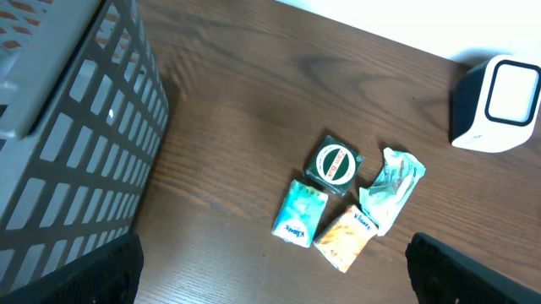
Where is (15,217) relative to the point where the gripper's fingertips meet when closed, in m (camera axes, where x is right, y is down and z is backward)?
(-0.123, -0.002, -0.036)

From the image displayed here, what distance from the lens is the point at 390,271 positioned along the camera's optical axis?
1.245 ft

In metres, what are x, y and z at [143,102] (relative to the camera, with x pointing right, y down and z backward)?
(-0.120, -0.046, -0.253)

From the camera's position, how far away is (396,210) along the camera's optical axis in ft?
1.194

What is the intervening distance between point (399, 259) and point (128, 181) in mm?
362

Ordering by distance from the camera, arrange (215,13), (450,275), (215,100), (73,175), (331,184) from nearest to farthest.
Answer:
(450,275) → (73,175) → (331,184) → (215,100) → (215,13)

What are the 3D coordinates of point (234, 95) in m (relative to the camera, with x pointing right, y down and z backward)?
(-0.058, -0.087, -0.414)

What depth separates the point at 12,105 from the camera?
4.63 inches

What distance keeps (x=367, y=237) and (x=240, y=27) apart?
369 mm

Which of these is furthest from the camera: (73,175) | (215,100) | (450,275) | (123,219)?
(215,100)

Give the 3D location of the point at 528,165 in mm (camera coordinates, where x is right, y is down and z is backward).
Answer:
(413, 22, -438)

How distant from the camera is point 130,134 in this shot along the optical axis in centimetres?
24.3

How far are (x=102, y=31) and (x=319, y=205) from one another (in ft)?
0.959

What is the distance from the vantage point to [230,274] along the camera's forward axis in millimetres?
357

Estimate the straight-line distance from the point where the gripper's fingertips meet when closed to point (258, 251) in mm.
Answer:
290

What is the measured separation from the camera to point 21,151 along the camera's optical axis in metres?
0.123

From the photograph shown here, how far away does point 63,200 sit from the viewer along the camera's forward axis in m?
0.165

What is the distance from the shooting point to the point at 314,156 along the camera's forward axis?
383 mm

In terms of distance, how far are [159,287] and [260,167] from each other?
202 mm

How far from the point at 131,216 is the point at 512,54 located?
0.591 meters

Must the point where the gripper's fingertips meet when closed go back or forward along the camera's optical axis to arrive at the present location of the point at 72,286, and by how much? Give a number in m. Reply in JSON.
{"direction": "back", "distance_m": 0.027}

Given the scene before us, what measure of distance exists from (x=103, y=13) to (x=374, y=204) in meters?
0.346

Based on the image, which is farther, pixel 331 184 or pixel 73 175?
pixel 331 184

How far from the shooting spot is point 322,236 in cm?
35.7

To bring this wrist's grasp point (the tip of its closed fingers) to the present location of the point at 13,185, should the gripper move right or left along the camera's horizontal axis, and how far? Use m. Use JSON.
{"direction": "left", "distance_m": 0.114}

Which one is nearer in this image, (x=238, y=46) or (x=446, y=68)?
(x=238, y=46)

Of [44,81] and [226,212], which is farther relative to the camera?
[226,212]
